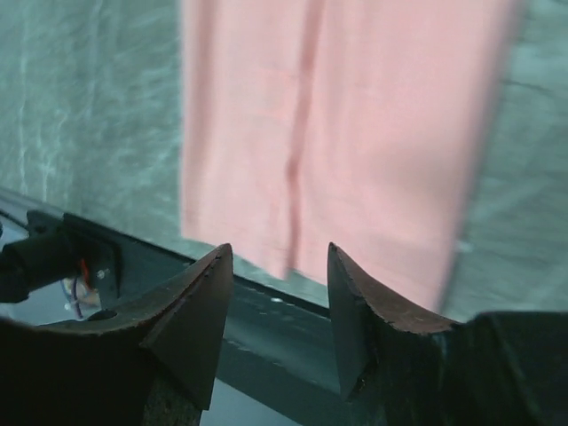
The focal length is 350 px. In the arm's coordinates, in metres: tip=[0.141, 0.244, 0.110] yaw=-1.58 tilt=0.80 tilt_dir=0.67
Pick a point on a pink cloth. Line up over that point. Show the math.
Pink cloth: at (334, 113)
Where the gripper would land: (365, 203)
Gap right in the image ≈ -0.025 m
Gap up in the image ≈ 0.058 m
Image right, in the arm's axes = (cos(yaw), sin(yaw)) = (cos(-1.58), sin(-1.58)) = (-0.009, -1.000)
Image up, in the arm's axes = (-sin(yaw), cos(yaw)) = (1.000, -0.009)
Move = gap right × image right + gap up × image up = -0.025 × (-0.009, -1.000) + 0.058 × (1.000, -0.009) = (0.058, 0.024) m
New position = tip + move = (0.141, 0.244) + (0.058, 0.024) = (0.199, 0.268) m
Length of the move = √(0.058² + 0.024²) = 0.063 m
Lined up already (within 0.02 m)? 0.063 ≥ 0.02, so no
